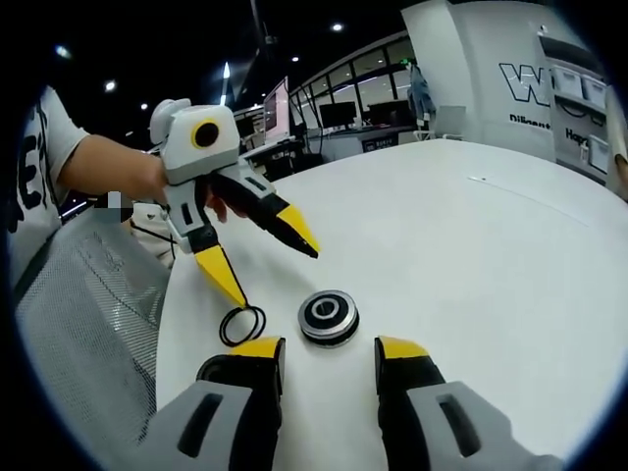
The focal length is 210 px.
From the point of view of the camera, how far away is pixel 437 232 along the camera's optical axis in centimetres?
21.7

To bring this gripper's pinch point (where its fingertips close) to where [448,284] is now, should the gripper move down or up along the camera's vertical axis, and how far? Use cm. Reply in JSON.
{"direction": "up", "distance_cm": 2.5}

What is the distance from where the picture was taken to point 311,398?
0.328 ft

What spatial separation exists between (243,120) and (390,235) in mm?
3439

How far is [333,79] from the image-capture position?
3493 mm

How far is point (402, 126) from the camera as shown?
6.236 ft

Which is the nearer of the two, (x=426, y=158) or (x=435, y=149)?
(x=426, y=158)

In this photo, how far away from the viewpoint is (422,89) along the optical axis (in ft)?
5.238

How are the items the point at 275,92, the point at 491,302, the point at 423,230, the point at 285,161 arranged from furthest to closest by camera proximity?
the point at 285,161, the point at 275,92, the point at 423,230, the point at 491,302

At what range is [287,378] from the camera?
115 millimetres

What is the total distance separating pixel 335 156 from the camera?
2.206 meters

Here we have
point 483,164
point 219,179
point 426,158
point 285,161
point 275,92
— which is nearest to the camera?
point 219,179

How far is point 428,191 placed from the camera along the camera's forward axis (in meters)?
0.319

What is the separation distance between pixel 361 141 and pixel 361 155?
1328mm

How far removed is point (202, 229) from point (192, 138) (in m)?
0.078

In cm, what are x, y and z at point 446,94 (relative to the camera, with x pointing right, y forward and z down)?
(131.2, 149.0, -154.3)

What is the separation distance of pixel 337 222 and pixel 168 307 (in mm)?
259

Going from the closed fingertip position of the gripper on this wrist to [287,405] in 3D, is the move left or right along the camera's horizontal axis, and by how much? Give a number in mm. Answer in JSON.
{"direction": "left", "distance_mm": 26}

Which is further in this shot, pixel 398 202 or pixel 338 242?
pixel 398 202

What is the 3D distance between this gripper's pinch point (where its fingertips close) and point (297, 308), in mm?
51

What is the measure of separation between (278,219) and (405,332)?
0.132 metres

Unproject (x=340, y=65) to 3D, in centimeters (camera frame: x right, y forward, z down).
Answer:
(36.8, 305.4, -352.2)

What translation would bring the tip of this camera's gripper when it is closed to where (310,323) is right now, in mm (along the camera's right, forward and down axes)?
(-12, 7, -6)

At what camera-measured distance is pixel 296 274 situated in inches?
8.28

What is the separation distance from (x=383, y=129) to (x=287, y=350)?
7.080 feet

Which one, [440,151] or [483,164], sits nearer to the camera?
[483,164]

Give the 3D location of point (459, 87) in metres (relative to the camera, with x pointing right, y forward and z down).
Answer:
(1.392, 1.320, -1.555)
